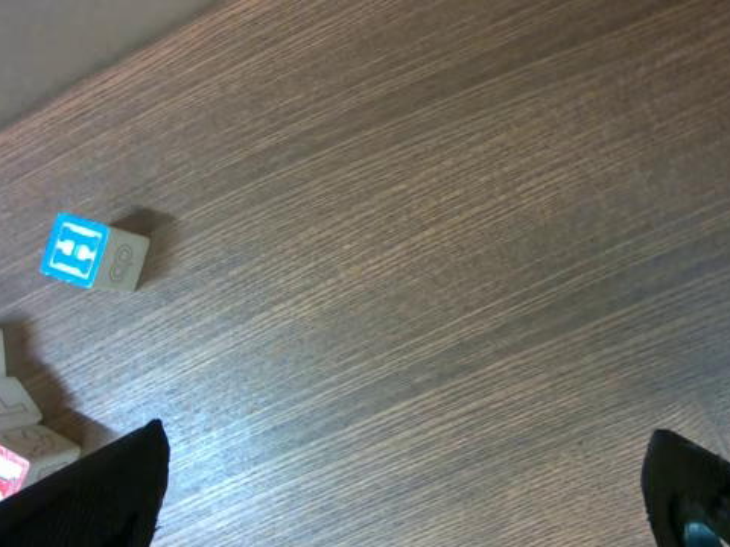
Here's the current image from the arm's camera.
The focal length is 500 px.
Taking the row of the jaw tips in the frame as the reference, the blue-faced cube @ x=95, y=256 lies above it.
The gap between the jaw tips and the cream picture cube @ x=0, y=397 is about 25.1 centimetres.
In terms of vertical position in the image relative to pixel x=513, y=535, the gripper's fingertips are further up.
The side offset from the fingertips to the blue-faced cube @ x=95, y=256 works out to 14.5 centimetres to the left.
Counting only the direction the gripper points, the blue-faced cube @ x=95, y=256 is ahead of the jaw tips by 13.7 centimetres.
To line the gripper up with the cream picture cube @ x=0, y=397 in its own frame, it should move 20.2 centimetres to the left and 8.6 centimetres down.
